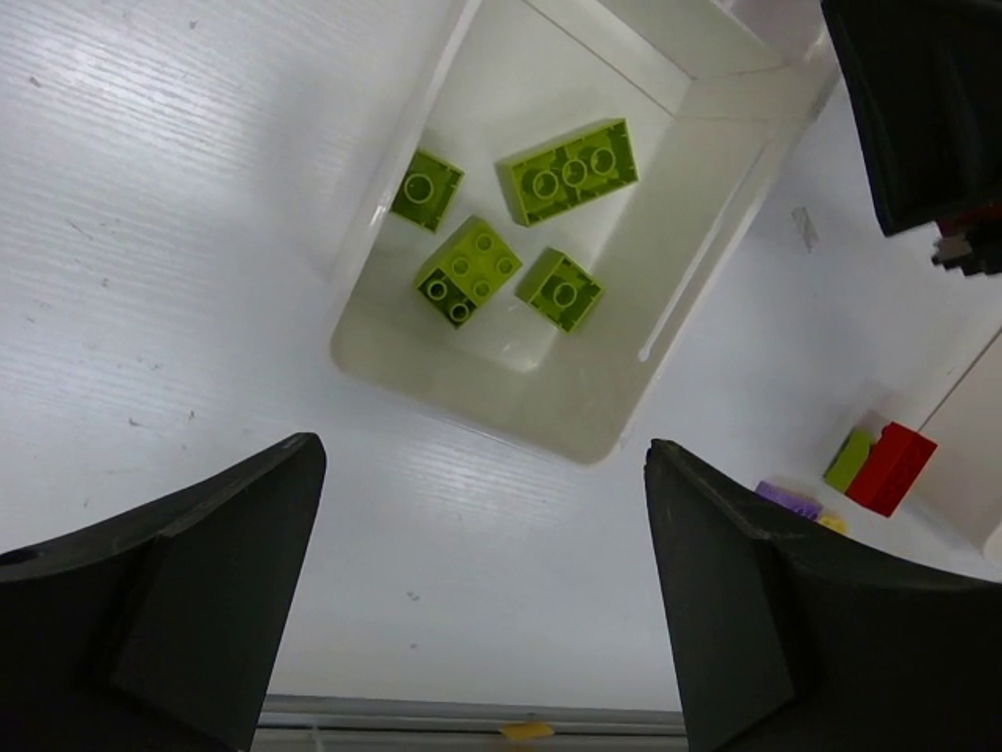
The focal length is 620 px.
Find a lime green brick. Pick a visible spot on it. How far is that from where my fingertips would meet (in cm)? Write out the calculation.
Where the fingertips would meet: at (476, 450), depth ≈ 14.9 cm
Lime green brick: at (583, 165), depth ≈ 29.9 cm
Ahead = object depth − fingertip depth = 29.9 − 14.9 = 15.0 cm
Right of the fingertips ≈ 4.6 cm
Down from the fingertips ≈ -12.2 cm
Straight-line distance = √(ahead² + right² + down²) = √(15.0² + 4.6² + (-12.2)²) = 19.9 cm
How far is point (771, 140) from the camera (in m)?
0.263
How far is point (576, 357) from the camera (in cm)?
33.0
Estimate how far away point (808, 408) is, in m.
0.440
